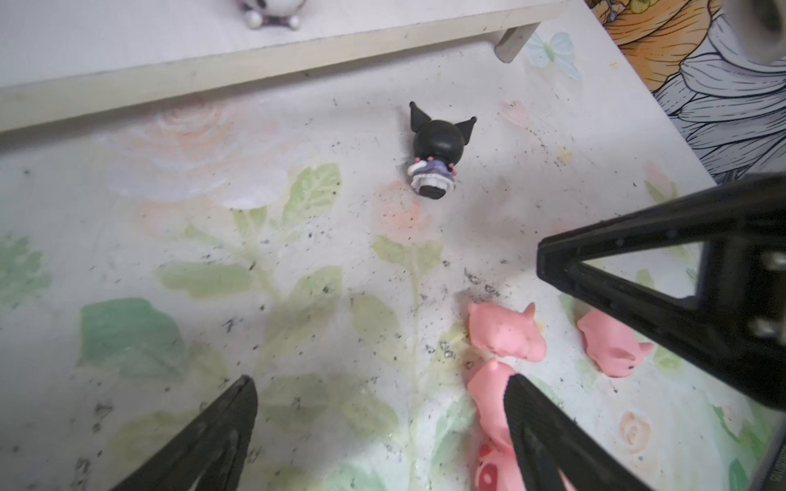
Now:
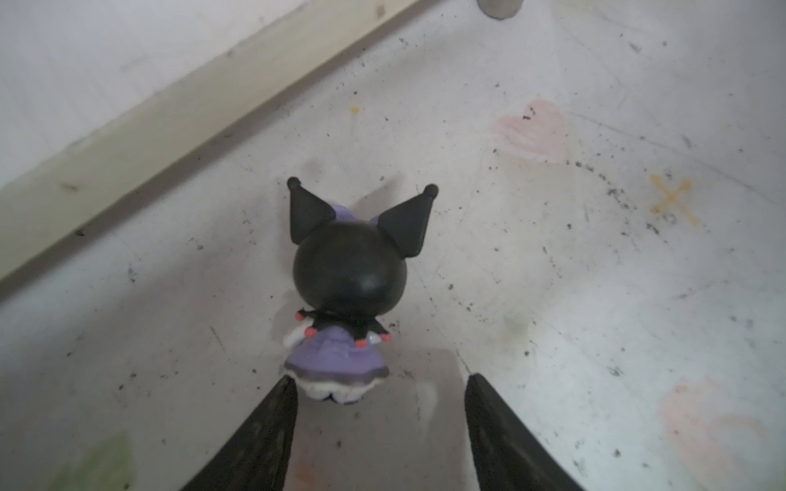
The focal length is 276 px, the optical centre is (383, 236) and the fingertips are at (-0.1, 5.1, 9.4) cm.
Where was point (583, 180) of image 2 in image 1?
[531, 137]
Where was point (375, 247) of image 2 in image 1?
[455, 132]
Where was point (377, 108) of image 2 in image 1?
[448, 76]
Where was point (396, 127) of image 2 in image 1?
[456, 88]
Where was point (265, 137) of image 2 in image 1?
[397, 68]
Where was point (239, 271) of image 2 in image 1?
[387, 119]
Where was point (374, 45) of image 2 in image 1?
[448, 49]
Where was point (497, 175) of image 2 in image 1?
[498, 122]
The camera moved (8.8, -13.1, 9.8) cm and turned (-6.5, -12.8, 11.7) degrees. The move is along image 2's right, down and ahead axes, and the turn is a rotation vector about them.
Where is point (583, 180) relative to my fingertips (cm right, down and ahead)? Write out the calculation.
In image 1: (531, 137)
Lens distortion: small
Without the rotation = (531, 137) rotated by (6.5, 12.8, -11.7) degrees = (601, 38)
Disparity in y = 38 - 180 = -142 px
Pixels from centre = 38 - 236 = -198 px
Depth = (focal length * move down - pixels from centre * move ahead) / disparity = (276 * (-13.1) - (-198) * 9.8) / (-142) = (-3615.6 - (-1940.4)) / (-142) = -1675.2 / (-142) = 11.8 cm
Right of the camera ~ 8.6 cm
Down from the camera ~ -2.2 cm
Offset = (right, down, depth) - fingertips = (8.6, -2.2, 11.8) - (-0.1, 5.1, 9.4) = (8.7, -7.3, 2.4) cm
Would the fingertips close on that exact spot? no
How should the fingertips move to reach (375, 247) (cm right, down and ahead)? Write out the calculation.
In image 1: (455, 132)
Lens distortion: small, but non-square pixels can throw off triangulation
Depth by eye ~ 8.7 cm
Right of the camera = (x - centre x) * depth / focal length = (375 - 383) * 8.7 / 276 = -0.3 cm
Down from the camera = (y - centre y) * depth / focal length = (247 - 236) * 8.7 / 276 = 0.3 cm
Offset = (right, down, depth) - fingertips = (-0.3, 0.3, 8.7) - (-0.1, 5.1, 9.4) = (-0.2, -4.8, -0.7) cm
Would the fingertips close on that exact spot? no
